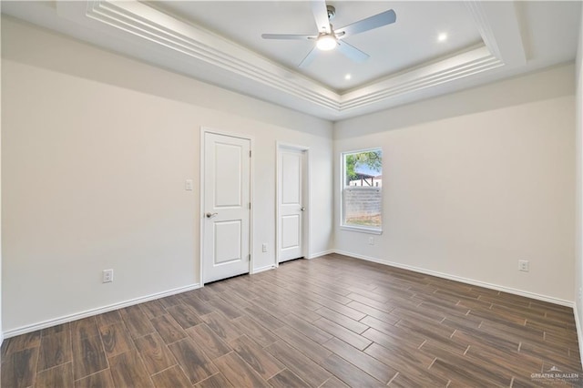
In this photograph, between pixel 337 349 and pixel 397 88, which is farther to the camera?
pixel 397 88

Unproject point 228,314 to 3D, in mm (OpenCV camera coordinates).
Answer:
(-644, 1228, 2598)

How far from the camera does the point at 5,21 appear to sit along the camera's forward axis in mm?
2176

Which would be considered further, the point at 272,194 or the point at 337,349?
the point at 272,194

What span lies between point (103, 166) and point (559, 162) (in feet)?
16.2

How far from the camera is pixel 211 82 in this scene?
340 cm

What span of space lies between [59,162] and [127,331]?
5.55 ft

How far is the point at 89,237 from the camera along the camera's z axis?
2.56 meters

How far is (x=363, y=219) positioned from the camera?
477 cm

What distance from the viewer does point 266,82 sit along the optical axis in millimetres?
3404

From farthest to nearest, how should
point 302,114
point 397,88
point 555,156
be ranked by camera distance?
point 302,114
point 397,88
point 555,156

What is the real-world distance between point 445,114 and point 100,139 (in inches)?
172

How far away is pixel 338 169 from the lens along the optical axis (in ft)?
16.8

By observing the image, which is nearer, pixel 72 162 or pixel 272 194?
pixel 72 162

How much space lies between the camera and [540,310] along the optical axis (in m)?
2.68

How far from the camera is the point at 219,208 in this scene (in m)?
3.56

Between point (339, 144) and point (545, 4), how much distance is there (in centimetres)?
331

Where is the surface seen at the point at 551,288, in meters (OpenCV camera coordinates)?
(2.93, 1.06, 2.88)

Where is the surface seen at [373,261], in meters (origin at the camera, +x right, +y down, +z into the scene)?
(1.44, 1.19, 4.47)

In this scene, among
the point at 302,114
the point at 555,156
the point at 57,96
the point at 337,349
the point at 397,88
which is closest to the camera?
the point at 337,349

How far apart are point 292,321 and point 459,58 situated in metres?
3.53

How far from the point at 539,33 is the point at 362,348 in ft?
10.6

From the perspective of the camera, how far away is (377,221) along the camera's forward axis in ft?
14.9
